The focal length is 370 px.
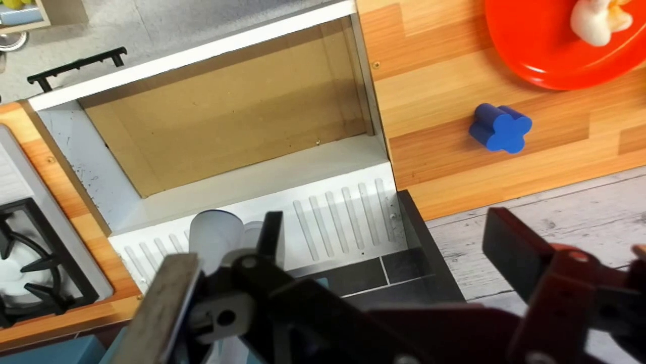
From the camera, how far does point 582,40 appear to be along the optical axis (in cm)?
32.6

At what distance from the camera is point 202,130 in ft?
1.498

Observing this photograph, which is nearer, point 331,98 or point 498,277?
point 498,277

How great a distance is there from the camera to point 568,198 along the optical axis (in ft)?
1.281

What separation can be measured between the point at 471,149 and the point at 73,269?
445 millimetres

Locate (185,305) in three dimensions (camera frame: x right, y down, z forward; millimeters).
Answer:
(-34, 31, 92)

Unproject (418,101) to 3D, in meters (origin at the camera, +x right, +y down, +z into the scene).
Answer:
(0.093, -0.078, 0.358)

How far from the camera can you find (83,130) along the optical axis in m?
0.425

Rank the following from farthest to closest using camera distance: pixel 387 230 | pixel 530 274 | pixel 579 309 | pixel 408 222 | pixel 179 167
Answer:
pixel 179 167, pixel 387 230, pixel 408 222, pixel 530 274, pixel 579 309

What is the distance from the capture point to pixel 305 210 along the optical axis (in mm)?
409

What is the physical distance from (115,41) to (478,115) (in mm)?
821

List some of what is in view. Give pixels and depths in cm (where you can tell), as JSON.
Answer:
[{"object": "blue block", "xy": [502, 129], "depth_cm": 32.9}, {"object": "tall grey tap", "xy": [214, 235]}, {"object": "white sink", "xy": [200, 55], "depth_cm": 33.7}, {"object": "orange plate", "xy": [545, 58], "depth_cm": 33.1}, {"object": "toy", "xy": [595, 23], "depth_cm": 29.4}]

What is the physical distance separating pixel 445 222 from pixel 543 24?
0.677 feet

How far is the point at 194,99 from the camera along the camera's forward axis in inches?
17.25

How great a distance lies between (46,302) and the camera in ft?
1.338

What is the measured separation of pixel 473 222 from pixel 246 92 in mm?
293

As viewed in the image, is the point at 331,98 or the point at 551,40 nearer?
the point at 551,40

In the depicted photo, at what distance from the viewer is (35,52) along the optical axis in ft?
2.737
